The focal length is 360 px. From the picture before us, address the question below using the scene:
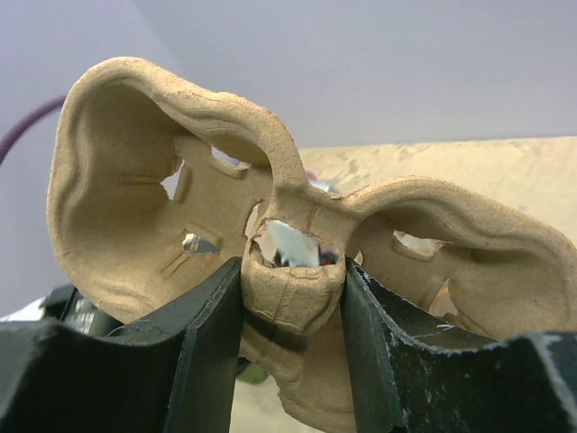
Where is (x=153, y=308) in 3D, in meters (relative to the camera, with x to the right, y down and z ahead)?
(-0.059, 0.036, 0.148)

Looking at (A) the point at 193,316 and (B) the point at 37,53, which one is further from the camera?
(B) the point at 37,53

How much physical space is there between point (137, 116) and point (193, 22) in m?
0.801

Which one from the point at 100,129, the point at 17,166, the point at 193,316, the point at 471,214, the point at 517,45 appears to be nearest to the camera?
the point at 193,316

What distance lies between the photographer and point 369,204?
0.119 meters

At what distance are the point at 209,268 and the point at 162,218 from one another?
0.108 feet

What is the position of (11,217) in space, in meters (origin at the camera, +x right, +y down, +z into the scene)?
(-0.542, -0.008, 0.668)

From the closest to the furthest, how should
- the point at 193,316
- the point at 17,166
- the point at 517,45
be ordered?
the point at 193,316, the point at 517,45, the point at 17,166

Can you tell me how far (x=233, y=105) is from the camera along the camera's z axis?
117mm

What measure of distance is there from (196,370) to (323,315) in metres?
0.060

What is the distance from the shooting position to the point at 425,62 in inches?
26.31

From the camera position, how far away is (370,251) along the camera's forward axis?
0.152 meters

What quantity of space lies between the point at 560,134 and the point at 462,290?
0.709 meters

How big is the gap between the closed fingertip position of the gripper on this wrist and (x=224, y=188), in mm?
49

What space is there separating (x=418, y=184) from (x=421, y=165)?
718mm

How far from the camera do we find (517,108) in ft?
2.190

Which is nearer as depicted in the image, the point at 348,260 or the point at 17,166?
the point at 348,260

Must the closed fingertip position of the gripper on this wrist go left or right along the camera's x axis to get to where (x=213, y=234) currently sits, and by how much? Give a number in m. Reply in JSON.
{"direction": "left", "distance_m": 0.039}

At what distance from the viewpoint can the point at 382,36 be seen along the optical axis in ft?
2.162

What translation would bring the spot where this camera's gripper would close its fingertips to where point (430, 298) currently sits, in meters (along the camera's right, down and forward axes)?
(0.063, 0.017, 0.011)

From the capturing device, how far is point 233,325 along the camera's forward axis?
11.4 centimetres

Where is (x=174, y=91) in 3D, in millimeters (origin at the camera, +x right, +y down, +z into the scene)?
(-41, -44, 120)

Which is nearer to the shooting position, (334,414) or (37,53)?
(334,414)

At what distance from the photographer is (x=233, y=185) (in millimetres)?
164

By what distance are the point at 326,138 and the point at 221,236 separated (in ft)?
2.672

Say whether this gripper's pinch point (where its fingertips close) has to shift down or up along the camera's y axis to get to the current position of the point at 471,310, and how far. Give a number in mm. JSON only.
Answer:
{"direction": "down", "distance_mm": 20}

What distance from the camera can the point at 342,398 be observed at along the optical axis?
14.4cm
